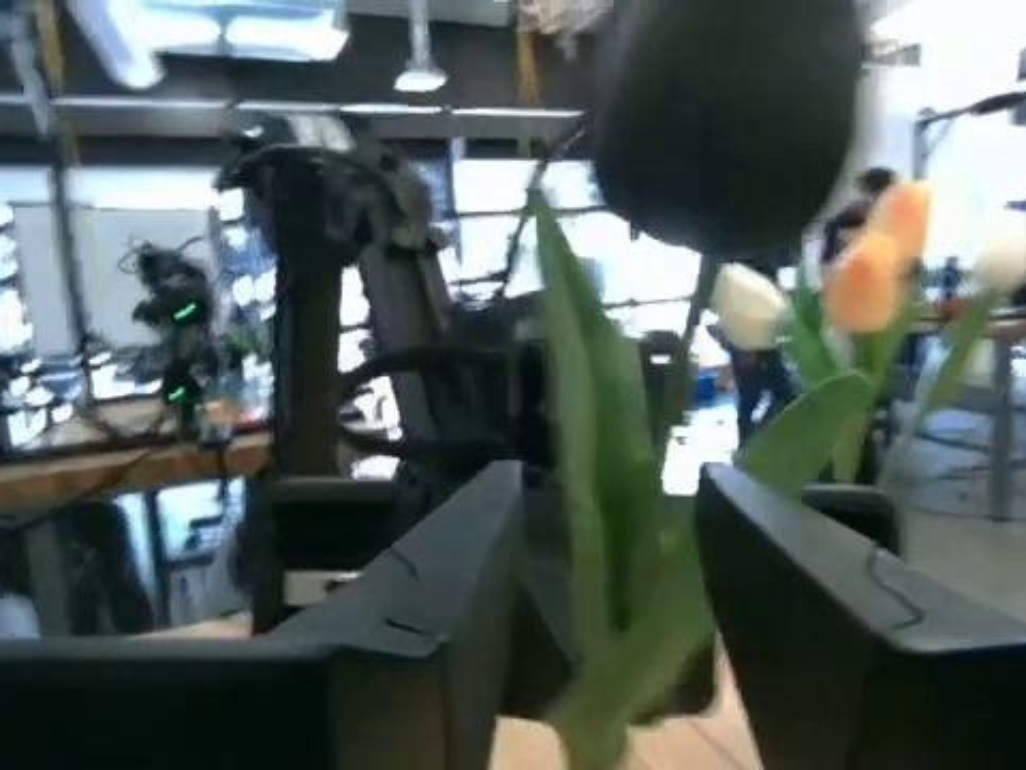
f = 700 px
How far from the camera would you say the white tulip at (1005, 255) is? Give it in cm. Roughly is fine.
38

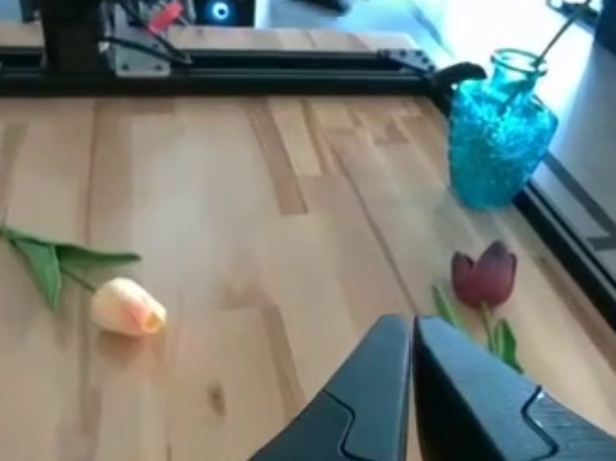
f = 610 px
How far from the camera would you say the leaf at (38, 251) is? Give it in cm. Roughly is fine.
40

